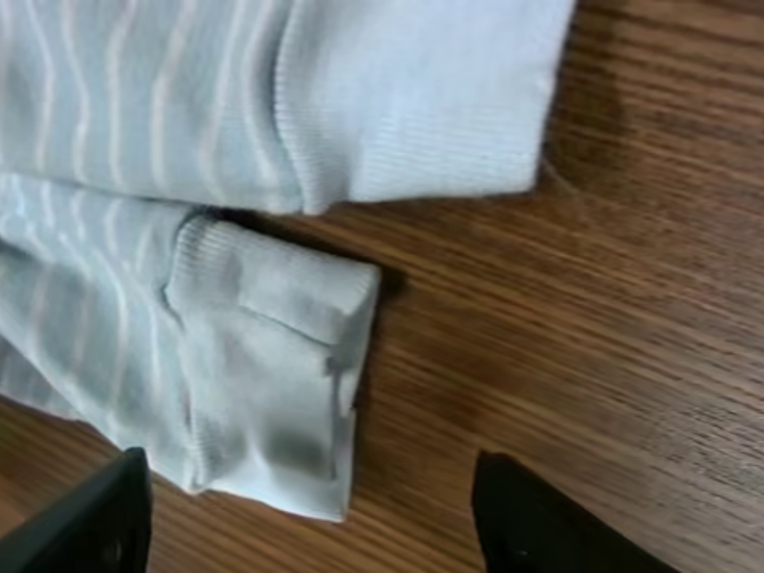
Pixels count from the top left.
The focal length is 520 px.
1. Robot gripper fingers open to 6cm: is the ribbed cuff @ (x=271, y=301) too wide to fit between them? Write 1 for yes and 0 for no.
0
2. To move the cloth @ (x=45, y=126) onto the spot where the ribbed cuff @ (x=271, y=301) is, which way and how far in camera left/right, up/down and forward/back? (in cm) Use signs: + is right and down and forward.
[+4.0, +3.1, +0.4]
